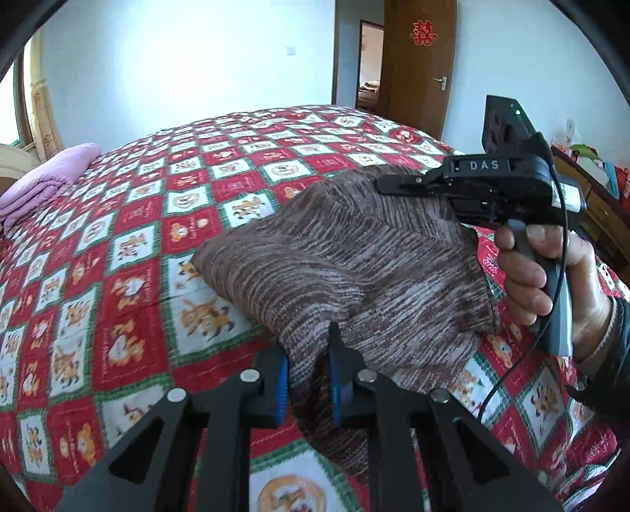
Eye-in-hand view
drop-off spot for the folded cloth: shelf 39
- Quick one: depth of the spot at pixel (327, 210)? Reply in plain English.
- Approximately 0.198 meters.
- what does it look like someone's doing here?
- handling a piece of fabric with grippers
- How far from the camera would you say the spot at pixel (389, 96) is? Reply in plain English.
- Approximately 2.217 meters.
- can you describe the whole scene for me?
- it's a bedroom with pale walls, where a big bed is covered in a red, white and green checked spread with cartoon animals on it. a brown streaky cloth is bunched up in the middle near a black gripper, and a hand on the right holds a second gripper device. in the back there's an open brown door with a red decoration, and a window with a curtain on the left.
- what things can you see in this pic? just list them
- there's a bed with a patterned cover, a piece of brown fabric, black gripper jaws, a hand holding a device, a pinkish-purple folded bundle, a door, a curtain and a cluttered wooden surface.
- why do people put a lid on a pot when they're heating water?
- it traps heat and steam so the water boils faster.
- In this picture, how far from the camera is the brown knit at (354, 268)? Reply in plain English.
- The depth is 0.176 meters.
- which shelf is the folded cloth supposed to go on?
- shelf 39
